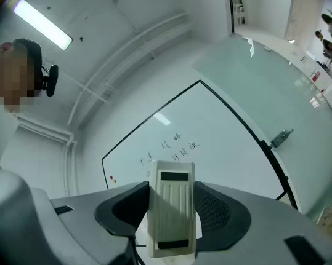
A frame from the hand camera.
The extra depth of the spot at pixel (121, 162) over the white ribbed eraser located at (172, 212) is 25.5 inches.
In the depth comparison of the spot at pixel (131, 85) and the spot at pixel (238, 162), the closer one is the spot at pixel (238, 162).
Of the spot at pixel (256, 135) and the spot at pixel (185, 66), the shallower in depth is the spot at pixel (256, 135).
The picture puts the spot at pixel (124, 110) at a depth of 60.6 inches.
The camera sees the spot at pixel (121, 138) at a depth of 53.5 inches.
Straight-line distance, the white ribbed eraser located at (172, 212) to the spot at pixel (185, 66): 66.9 inches.
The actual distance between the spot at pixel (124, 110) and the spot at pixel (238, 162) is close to 65.7 inches.
